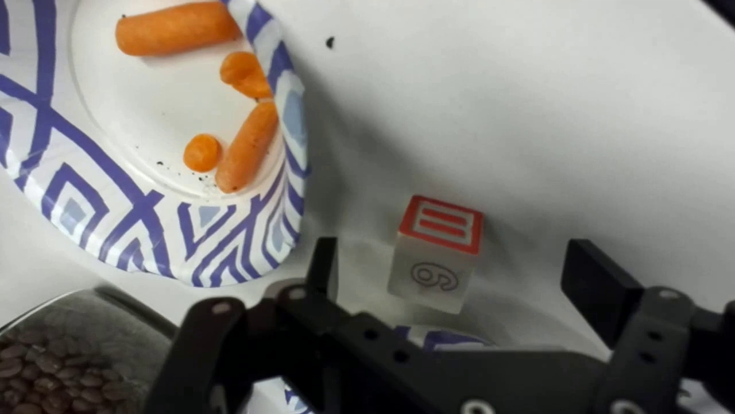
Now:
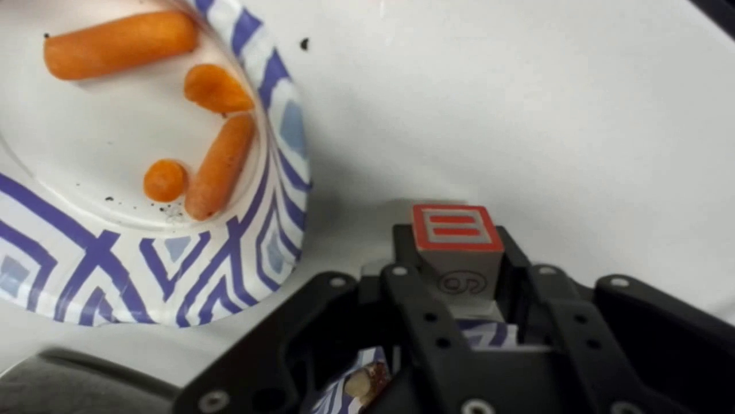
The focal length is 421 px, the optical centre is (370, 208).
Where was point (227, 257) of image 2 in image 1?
[243, 230]
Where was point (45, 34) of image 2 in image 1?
[122, 15]
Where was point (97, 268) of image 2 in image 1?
[140, 221]
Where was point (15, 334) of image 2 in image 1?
[81, 268]
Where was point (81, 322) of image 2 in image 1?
[118, 265]
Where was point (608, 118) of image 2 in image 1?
[637, 148]
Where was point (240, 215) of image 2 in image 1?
[262, 194]
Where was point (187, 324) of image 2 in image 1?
[200, 284]
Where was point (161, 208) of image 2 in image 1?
[199, 177]
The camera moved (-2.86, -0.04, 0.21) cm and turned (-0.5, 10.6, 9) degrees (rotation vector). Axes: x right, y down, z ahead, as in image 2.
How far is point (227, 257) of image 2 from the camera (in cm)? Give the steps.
Same point in image 1: (243, 230)
Lens distortion: small
Without the rotation = (243, 230) rotated by (0.5, -10.6, -9) degrees = (158, 255)
Parallax in x = 158 - 227 = -69 px
Pixels from centre = 158 - 370 = -212 px
Depth = (focal length * move right - pixels from centre * move ahead) / parallax = (421 * (-2.86) - (-212) * 0.21) / (-69) = (-1204.06 - (-44.52)) / (-69) = -1159.54 / (-69) = 16.8 cm
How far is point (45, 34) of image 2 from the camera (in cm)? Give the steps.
Same point in image 1: (122, 15)
Lens distortion: small
Without the rotation = (122, 15) rotated by (0.5, -10.6, -9) degrees = (-32, 35)
Parallax in x = -32 - 45 = -77 px
Pixels from centre = -32 - 370 = -402 px
Depth = (focal length * move right - pixels from centre * move ahead) / parallax = (421 * (-2.86) - (-402) * 0.21) / (-77) = (-1204.06 - (-84.42)) / (-77) = -1119.64 / (-77) = 14.5 cm
